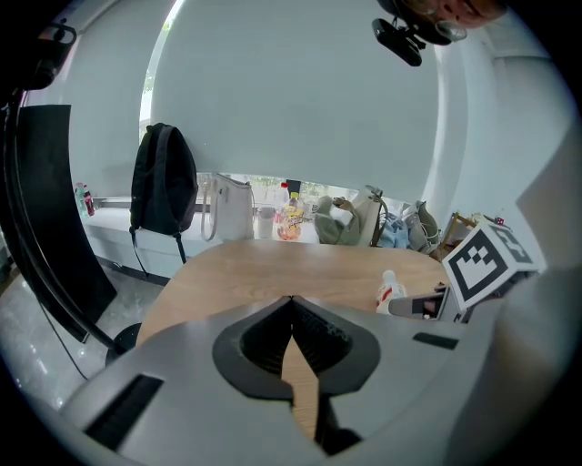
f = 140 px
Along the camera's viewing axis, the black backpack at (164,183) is 38.3 cm out.
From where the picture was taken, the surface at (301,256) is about 40.1 cm away.
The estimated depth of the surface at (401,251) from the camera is 49.3 cm.
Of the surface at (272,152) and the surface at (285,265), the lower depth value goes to the surface at (285,265).
